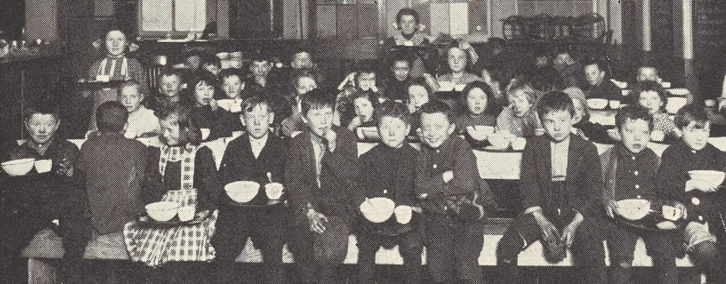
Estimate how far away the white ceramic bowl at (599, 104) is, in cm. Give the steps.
Endpoints: (587, 104), (608, 104)
True span ≈ 16.4 cm
Span in the image = 608 − 587 = 21 px
Focal length ≈ 780 px
Distance from the camera = focal length × true span / span in the image = 780 × 16.4 / 21 = 609.1 cm
